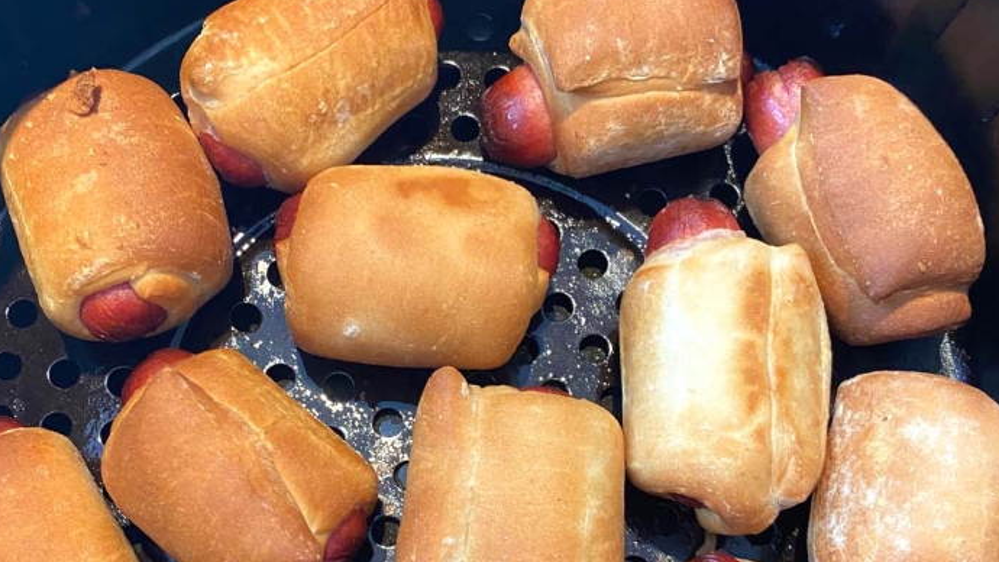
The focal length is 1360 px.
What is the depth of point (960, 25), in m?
0.285
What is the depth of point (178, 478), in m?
0.265
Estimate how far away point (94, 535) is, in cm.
27.3
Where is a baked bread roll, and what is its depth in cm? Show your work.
Pixel: (724, 370)
Endpoints: (705, 203), (742, 532)
Span in the image = √((742 - 705)² + (532 - 203)²) = 331 px
Real span ≈ 6.6 cm
Depth = focal length × real span / span in the image = 1360 × 6.6 / 331 = 27.1 cm
